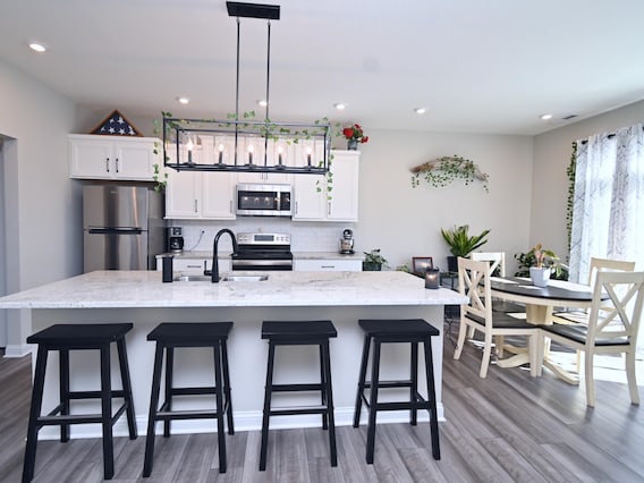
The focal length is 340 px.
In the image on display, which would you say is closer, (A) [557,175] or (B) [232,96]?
(B) [232,96]

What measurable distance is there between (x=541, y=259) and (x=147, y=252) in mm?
4152

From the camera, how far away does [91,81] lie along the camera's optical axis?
335cm

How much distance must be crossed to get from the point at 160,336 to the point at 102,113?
3874 mm

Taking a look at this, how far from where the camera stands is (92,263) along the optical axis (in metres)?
3.89

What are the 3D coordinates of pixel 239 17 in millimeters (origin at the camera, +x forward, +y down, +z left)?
(2280, -1500, 554)

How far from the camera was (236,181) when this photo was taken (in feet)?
14.6

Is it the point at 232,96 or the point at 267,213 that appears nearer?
the point at 232,96

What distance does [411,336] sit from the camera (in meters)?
2.03

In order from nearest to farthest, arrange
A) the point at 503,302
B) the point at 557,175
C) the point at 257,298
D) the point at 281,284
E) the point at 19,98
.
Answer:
the point at 257,298
the point at 281,284
the point at 19,98
the point at 503,302
the point at 557,175

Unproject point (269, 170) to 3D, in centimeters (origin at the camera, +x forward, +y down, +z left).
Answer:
(248, -51, 39)

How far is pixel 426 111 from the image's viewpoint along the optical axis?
4240 mm

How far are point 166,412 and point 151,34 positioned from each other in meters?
2.60

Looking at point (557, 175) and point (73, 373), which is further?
point (557, 175)

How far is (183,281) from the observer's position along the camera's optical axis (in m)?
2.56

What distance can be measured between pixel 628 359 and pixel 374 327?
2.17 m

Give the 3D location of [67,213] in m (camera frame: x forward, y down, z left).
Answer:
(3.94, -0.33, 3.01)

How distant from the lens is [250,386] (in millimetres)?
2240

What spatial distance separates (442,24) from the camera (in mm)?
2386

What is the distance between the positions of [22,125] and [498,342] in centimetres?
515

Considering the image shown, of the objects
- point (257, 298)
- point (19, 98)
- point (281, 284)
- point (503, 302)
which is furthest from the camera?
point (503, 302)

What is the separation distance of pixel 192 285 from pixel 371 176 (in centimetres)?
343

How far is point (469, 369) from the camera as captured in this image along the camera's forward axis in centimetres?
329
